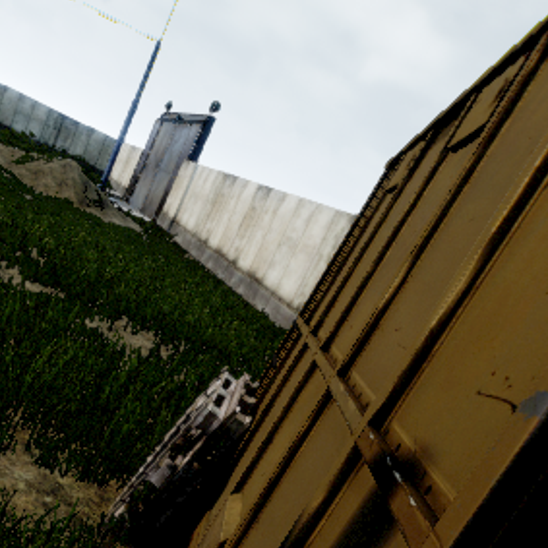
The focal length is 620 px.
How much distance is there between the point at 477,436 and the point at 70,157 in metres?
28.5

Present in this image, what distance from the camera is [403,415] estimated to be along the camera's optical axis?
5.52 feet

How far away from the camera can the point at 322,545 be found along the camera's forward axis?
1.65 m

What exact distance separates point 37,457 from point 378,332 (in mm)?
3424

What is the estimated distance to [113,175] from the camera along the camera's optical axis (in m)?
49.2

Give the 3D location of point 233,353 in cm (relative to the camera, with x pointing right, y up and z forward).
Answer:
(-77, -151, 1153)

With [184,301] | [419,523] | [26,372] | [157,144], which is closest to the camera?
[419,523]

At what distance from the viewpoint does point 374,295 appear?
315 cm

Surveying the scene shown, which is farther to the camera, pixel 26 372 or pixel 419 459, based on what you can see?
pixel 26 372

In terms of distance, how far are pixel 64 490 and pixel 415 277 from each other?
140 inches

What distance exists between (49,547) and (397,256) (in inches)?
110

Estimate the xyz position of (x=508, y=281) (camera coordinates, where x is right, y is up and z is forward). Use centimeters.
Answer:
(56, -3, 157)

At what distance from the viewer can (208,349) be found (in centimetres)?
1150

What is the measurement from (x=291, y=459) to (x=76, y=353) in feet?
16.6

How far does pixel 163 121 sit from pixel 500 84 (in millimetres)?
40418

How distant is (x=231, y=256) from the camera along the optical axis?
2286 cm

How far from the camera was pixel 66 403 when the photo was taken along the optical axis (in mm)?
5751

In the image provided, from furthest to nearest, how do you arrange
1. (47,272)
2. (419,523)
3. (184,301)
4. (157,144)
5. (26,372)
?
(157,144)
(184,301)
(47,272)
(26,372)
(419,523)

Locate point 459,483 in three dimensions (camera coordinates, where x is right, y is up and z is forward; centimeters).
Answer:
(35, -40, 116)

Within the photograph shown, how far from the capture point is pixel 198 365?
9.43m

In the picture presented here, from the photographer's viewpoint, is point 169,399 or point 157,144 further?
point 157,144

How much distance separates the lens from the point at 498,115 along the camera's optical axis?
2625 millimetres

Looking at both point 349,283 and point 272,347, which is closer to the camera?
point 349,283
